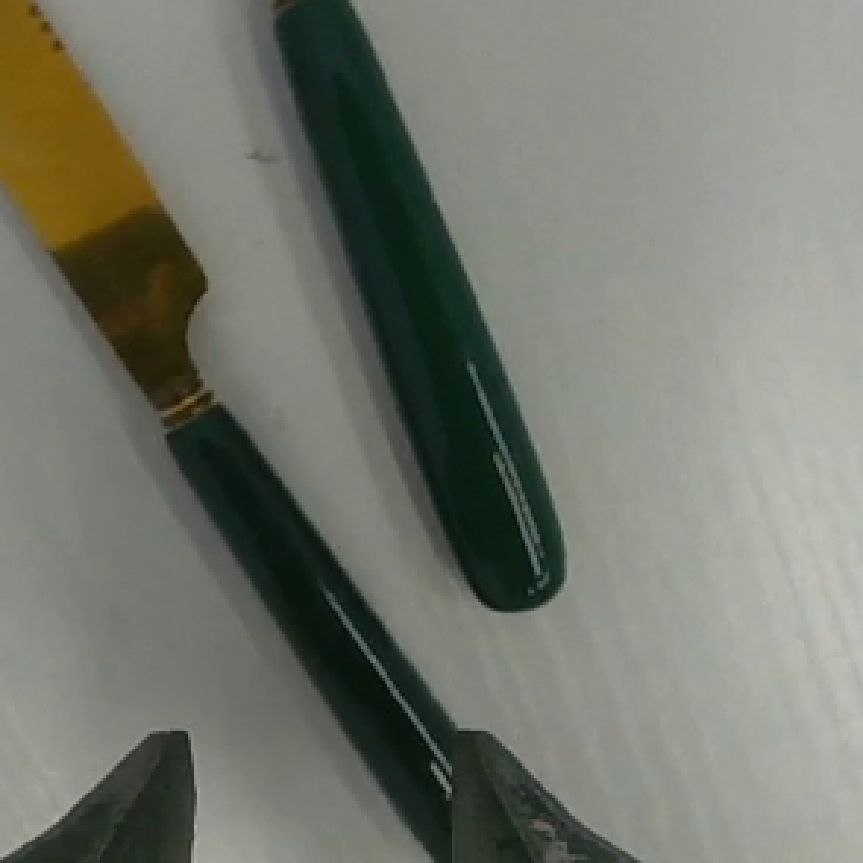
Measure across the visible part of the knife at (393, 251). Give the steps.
Actual size ≈ 1.2 cm
Edges: (353, 266), (447, 231)
Size in pixels = sqrt((447 - 353)^2 + (266 - 231)^2) = 100 px
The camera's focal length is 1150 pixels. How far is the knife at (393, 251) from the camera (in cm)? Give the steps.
Depth = focal length * actual size / size in pixels = 1150 * 1.2 / 100 = 13.8 cm
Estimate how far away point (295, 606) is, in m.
0.158
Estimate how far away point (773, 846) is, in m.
0.177
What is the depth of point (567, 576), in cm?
16.3
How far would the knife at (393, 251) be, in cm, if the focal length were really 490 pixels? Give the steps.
Depth = focal length * actual size / size in pixels = 490 * 1.2 / 100 = 5.9 cm
